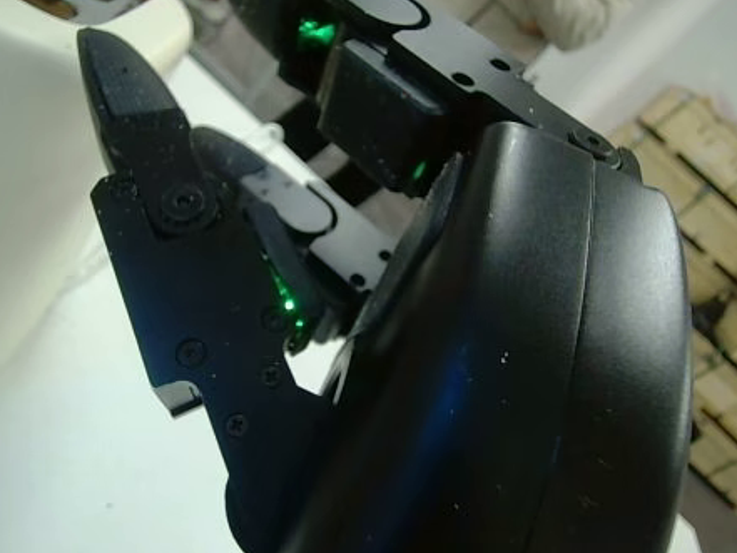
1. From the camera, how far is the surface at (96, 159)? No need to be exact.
0.15 metres
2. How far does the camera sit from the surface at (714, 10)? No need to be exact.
2.45 metres
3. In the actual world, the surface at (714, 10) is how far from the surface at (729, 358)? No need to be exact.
1.68 metres
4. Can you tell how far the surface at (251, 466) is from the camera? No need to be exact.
0.07 metres
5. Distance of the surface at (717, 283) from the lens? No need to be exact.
2.58 metres
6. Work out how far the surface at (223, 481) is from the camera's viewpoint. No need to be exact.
0.27 metres
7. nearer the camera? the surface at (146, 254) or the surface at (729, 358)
The surface at (146, 254)
